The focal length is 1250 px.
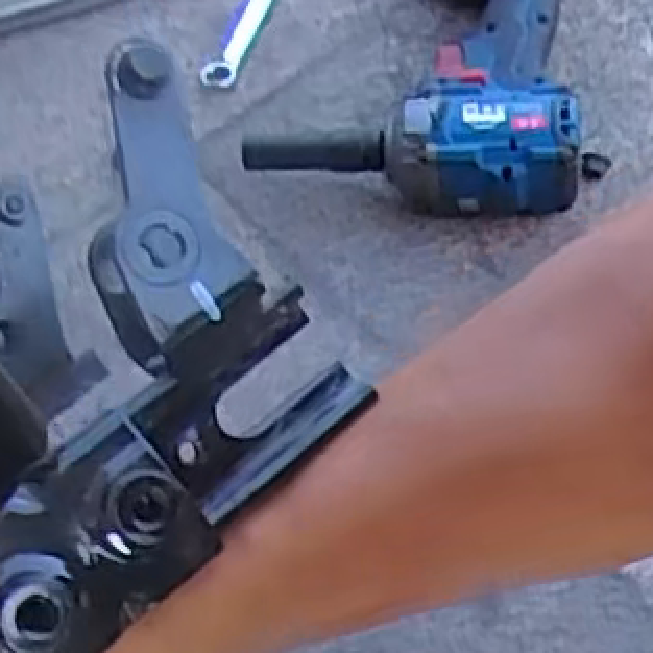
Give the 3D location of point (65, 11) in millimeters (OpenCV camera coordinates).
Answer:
(-162, -197, 804)

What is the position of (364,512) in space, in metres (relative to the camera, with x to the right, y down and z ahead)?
(0.010, 0.049, 0.327)

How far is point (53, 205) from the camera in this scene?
75.0 cm

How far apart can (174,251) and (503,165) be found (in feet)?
1.198

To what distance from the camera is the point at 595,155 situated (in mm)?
699

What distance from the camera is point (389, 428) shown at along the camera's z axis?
1.082 feet

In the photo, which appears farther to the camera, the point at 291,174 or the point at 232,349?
the point at 291,174

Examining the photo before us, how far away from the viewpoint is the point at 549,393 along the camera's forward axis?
0.317 m

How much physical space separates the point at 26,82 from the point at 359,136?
0.218 meters

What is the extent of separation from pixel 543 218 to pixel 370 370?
0.128 metres

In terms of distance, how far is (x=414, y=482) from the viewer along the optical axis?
1.062ft

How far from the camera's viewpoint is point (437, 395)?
332 millimetres

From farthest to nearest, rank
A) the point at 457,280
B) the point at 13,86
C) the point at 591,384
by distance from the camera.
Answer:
the point at 13,86 > the point at 457,280 > the point at 591,384

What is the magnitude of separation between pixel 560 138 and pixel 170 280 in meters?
0.379

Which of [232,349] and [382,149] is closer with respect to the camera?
[232,349]

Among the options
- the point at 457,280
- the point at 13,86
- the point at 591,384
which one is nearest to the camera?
the point at 591,384

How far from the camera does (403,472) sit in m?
0.323

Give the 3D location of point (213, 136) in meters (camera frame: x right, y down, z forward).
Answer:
(-0.066, -0.112, 0.751)

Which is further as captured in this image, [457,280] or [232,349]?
[457,280]

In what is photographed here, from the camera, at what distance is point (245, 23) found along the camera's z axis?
0.798 meters

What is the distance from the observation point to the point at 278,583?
1.083 ft

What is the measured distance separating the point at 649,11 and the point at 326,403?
0.506 metres
